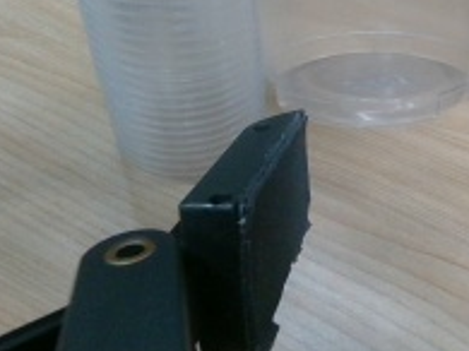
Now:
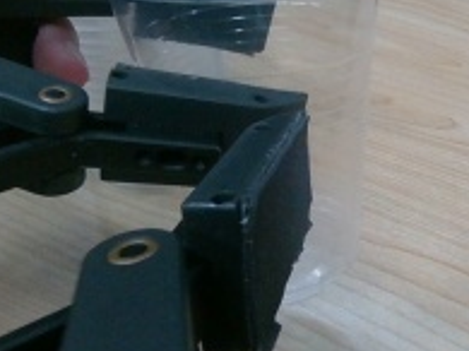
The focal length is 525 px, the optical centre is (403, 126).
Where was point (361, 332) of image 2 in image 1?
[394, 338]
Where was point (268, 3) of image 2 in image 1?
moved
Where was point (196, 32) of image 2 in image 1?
moved
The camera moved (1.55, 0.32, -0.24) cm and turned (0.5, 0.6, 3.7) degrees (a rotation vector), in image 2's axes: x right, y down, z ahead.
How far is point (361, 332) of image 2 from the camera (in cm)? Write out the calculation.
Match in image 1: (394, 338)
Lens distortion: small
With the camera's turn undone = (394, 338) rotated by (-0.5, -0.6, -3.7) degrees = (402, 344)
Shift in x = 402 - 361 = 41 px
Pixels from centre = 402 - 403 = -1 px
Depth = (focal length * move right - pixels from centre * move ahead) / shift = (525 * 1.55 - (-1) * (-0.24)) / 41 = (813.75 - 0.24) / 41 = 813.51 / 41 = 19.8 cm
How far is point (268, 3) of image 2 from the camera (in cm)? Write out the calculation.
Match in image 1: it moved, so can't triangulate
Depth: about 12.4 cm
